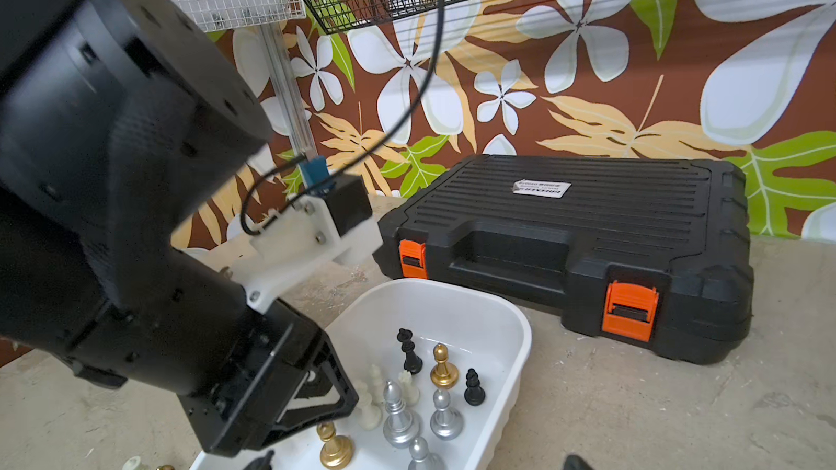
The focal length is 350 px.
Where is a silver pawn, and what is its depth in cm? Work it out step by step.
Location: (403, 423)
Edges: (401, 447), (402, 392)
Size in pixels = √((402 - 401)² + (447 - 392)²) = 55 px
Physical size ≈ 4.4 cm
Depth = focal length × physical size / size in pixels = 350 × 4.4 / 55 = 28.0 cm
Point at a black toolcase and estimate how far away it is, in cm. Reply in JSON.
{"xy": [626, 249], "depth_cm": 30.5}
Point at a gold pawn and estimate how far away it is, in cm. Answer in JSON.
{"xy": [337, 449], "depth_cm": 27.0}
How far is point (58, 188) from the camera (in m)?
0.101
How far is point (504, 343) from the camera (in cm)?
31.1
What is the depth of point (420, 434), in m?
0.285
